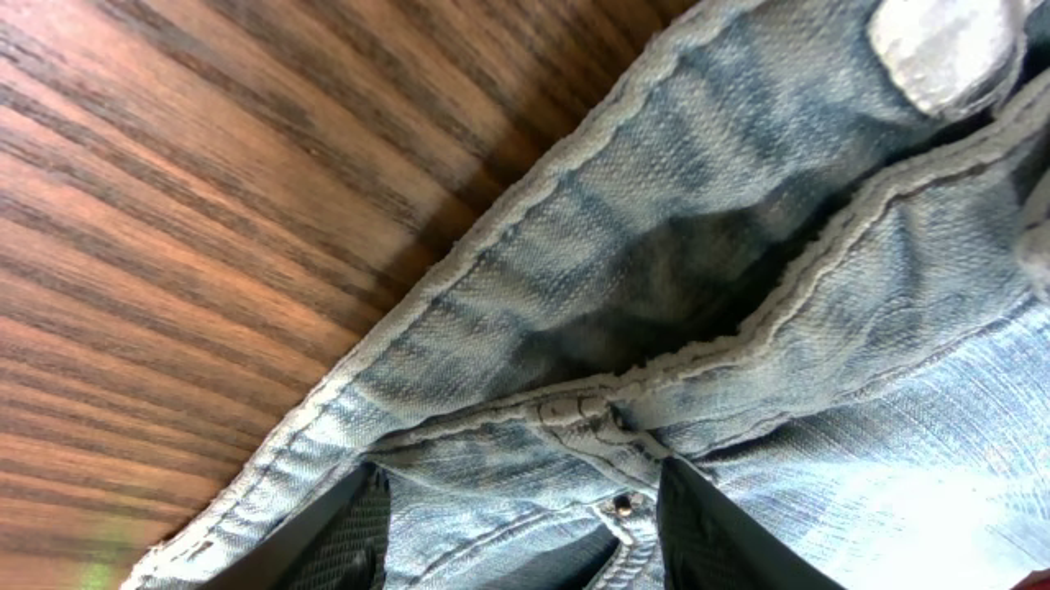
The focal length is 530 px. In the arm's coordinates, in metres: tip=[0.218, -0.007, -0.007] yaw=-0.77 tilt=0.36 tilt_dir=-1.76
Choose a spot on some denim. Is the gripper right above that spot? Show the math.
Denim: pixel (734, 297)
Going straight down, the gripper lands at: (518, 471)
Gap right in the picture ≈ 0.034 m
Gap up in the picture ≈ 0.034 m
Picture right, in the arm's axes = (cos(yaw), sin(yaw)) = (cos(-0.77), sin(-0.77)) = (0.718, -0.696)
Picture up, in the arm's axes = (-sin(yaw), cos(yaw)) = (0.696, 0.718)
Move = gap right × picture right + gap up × picture up = 0.034 × (0.718, -0.696) + 0.034 × (0.696, 0.718) = (0.048, 0.001) m
Goal = tip + move = (0.218, -0.007) + (0.048, 0.001) = (0.266, -0.006) m
Distance to move = √(0.048² + 0.001²) = 0.048 m
Lined up (within 0.02 m)? 0.048 ≥ 0.02, so no
